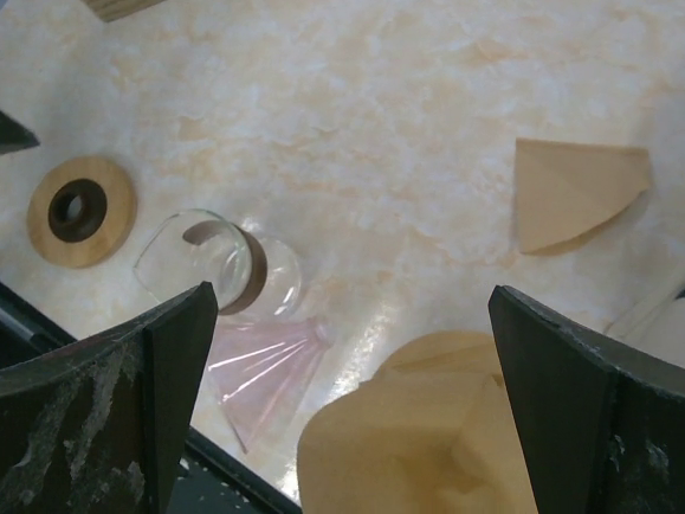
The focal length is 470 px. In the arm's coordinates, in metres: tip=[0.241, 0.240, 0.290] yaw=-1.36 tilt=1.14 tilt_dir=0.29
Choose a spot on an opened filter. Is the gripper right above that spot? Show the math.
Opened filter: pixel (412, 437)
Spot straight below the gripper: (405, 337)
Error right in the image ≈ 0.014 m
Error up in the image ≈ -0.054 m
Image right, in the arm's axes = (cos(yaw), sin(yaw)) = (cos(-1.36), sin(-1.36)) = (0.209, -0.978)
Image up, in the arm's axes = (-sin(yaw), cos(yaw)) = (0.978, 0.209)
Move = error right × image right + error up × image up = 0.014 × (0.209, -0.978) + (-0.054) × (0.978, 0.209) = (-0.050, -0.025) m
Goal = tip + move = (0.241, 0.240) + (-0.050, -0.025) = (0.191, 0.215) m
Distance to move = √((-0.050)² + (-0.025)²) = 0.056 m
Lined up (within 0.02 m)? 0.056 ≥ 0.02, so no
